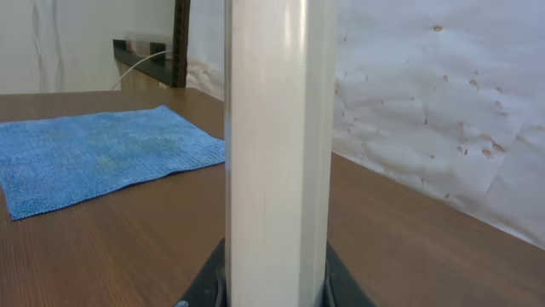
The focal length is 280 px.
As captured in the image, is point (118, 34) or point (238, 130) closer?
point (238, 130)

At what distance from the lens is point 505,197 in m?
0.38

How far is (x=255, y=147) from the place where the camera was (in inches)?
2.37

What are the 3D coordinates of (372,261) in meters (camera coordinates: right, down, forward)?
(0.110, 0.115, 0.301)

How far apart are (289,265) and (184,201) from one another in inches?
12.29

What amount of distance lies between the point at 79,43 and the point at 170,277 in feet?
5.47

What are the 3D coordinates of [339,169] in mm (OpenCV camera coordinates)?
(123, 24, 500)

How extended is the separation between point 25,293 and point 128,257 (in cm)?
7.3

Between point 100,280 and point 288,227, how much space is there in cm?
24.6

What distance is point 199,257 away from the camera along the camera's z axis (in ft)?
0.90

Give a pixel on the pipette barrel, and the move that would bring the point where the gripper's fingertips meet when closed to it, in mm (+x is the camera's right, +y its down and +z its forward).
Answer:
(277, 153), offset (1, -31, -40)

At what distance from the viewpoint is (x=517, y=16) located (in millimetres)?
349

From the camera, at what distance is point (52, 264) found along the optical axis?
9.56 inches

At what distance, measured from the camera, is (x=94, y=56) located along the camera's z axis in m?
1.51

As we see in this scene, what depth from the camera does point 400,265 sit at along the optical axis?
30.0 centimetres

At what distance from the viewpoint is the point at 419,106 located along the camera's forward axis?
44.3 cm

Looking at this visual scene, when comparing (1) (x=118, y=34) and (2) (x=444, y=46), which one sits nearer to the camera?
(2) (x=444, y=46)
